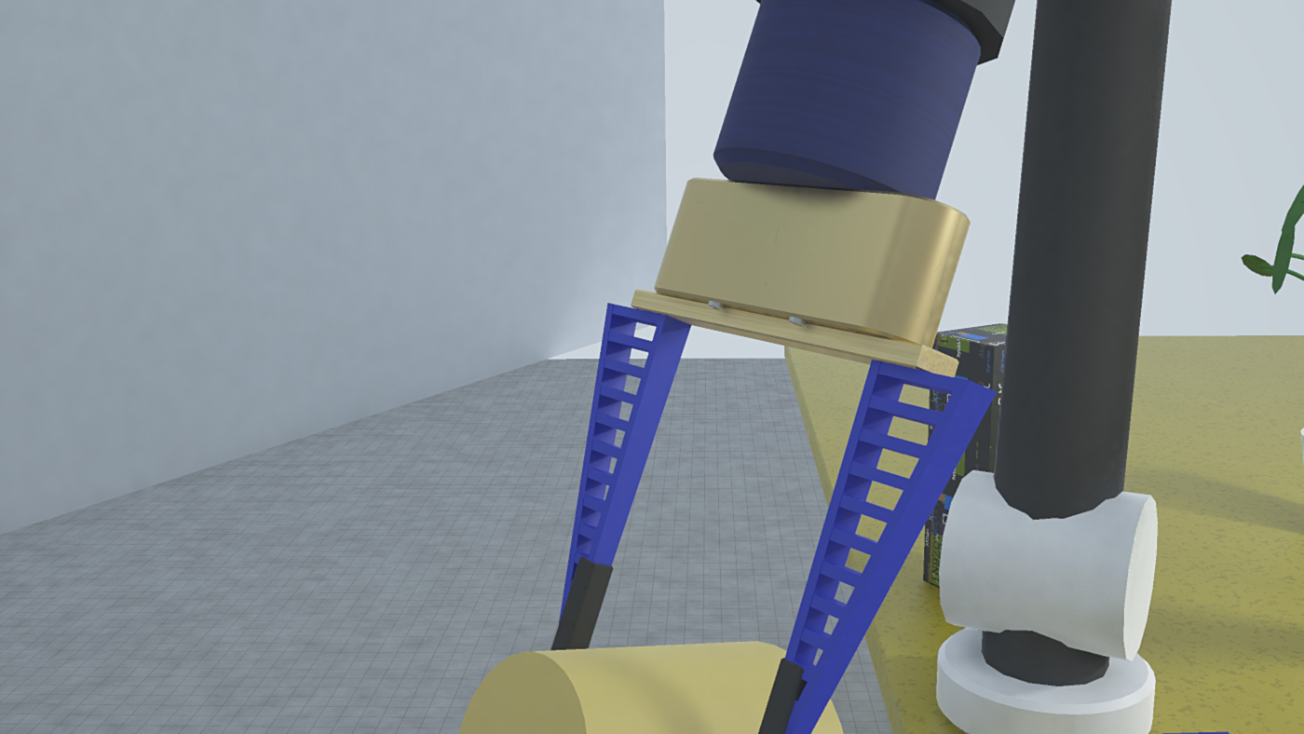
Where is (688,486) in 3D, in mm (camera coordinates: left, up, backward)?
(-101, -328, -3475)

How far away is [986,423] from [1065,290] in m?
0.211

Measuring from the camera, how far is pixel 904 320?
316 mm

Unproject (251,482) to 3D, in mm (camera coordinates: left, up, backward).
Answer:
(1125, -325, -3562)

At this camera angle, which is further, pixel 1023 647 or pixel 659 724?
pixel 1023 647

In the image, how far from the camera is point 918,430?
143.8 centimetres

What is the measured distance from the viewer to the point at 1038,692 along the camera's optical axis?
73.8 centimetres

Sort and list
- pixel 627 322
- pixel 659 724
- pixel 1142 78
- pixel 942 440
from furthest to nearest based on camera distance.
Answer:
pixel 1142 78 > pixel 627 322 > pixel 659 724 > pixel 942 440

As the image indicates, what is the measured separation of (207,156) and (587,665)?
3.566 metres

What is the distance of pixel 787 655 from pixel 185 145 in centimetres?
354.9

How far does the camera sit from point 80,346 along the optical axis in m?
3.311

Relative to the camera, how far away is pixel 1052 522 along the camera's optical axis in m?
0.731

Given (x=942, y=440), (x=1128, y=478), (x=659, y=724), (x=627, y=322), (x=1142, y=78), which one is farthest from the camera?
(x=1128, y=478)

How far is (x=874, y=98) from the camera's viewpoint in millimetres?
329

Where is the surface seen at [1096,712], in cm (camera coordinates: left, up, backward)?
(-25.3, -19.6, -72.2)

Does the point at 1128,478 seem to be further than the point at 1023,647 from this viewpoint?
Yes

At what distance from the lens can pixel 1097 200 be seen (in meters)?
0.716

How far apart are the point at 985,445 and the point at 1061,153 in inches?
10.50

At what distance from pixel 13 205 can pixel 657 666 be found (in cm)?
321.9

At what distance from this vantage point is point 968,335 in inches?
37.09

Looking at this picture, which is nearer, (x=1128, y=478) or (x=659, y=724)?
(x=659, y=724)

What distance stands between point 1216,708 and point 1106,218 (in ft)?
1.048

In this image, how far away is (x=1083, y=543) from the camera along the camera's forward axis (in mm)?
717
